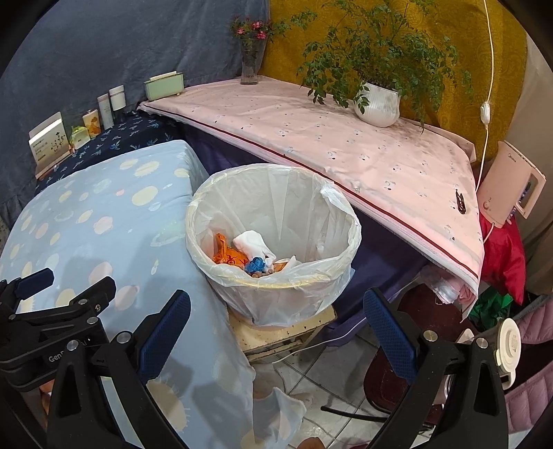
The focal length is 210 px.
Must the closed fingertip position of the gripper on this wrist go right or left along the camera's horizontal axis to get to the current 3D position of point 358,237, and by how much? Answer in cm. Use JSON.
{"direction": "right", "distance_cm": 10.4}

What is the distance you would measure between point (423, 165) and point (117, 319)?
0.66 metres

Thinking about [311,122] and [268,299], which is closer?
[268,299]

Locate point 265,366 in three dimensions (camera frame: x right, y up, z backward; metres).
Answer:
(-0.040, -0.440, -0.600)

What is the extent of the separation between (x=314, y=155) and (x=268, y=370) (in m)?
0.63

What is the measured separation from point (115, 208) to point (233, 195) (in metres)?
0.23

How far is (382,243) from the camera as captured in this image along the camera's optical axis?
528mm

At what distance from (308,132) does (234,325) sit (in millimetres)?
472

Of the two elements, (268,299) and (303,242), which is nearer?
(268,299)

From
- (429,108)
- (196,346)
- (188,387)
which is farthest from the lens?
(429,108)

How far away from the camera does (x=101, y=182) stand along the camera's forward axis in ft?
1.19

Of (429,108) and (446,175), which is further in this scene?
(429,108)

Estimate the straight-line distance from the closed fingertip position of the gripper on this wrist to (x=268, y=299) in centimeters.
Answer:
11.9

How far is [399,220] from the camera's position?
28.9 cm

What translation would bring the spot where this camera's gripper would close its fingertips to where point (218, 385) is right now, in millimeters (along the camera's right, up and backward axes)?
(-57, -110, -31)

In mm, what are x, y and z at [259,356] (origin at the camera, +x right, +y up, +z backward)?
(-60, -398, -604)

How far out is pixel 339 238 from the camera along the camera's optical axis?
31.9cm

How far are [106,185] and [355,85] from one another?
0.75 m

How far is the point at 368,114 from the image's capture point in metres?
0.56

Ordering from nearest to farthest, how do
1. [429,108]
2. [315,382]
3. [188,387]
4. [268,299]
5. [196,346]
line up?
[188,387] < [196,346] < [268,299] < [429,108] < [315,382]

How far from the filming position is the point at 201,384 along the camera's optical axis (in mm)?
157

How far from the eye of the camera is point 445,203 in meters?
0.33

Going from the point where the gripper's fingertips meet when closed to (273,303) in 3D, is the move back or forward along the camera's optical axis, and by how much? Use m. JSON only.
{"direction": "forward", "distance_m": 0.119}

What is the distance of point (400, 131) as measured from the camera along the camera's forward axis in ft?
1.93

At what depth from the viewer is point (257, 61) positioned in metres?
0.92

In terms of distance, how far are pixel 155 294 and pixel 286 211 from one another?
11.82 inches

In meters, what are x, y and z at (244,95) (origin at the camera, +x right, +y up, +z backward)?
(-0.134, 0.553, -0.732)
